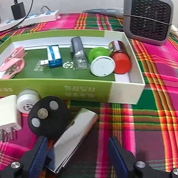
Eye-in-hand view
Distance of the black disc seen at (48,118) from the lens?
approximately 128 mm
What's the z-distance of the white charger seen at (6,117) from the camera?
approximately 129 mm
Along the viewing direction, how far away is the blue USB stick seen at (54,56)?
approximately 194 mm
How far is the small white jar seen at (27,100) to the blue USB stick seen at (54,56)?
approximately 95 mm
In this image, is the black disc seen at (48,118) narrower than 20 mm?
no
